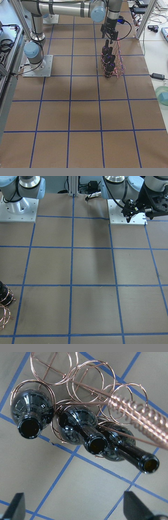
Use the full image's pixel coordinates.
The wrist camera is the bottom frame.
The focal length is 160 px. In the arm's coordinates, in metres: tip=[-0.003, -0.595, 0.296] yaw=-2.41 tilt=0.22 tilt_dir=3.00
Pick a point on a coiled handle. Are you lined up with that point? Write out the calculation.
Coiled handle: at (144, 420)
Going straight down, the gripper lands at: (50, 430)
Gap right in the image ≈ 0.123 m
Gap up in the image ≈ 0.058 m
Image right, in the arm's axes = (cos(yaw), sin(yaw)) = (cos(-2.41), sin(-2.41)) = (-0.744, -0.668)
Image up, in the arm's axes = (-sin(yaw), cos(yaw)) = (0.668, -0.744)
Move = gap right × image right + gap up × image up = 0.123 × (-0.744, -0.668) + 0.058 × (0.668, -0.744) = (-0.053, -0.125) m
Goal = tip + move = (-0.003, -0.595) + (-0.053, -0.125) = (-0.056, -0.720) m
Length of the move = √((-0.053)² + (-0.125)²) = 0.136 m
Lined up (within 0.02 m)? 0.136 ≥ 0.02, so no
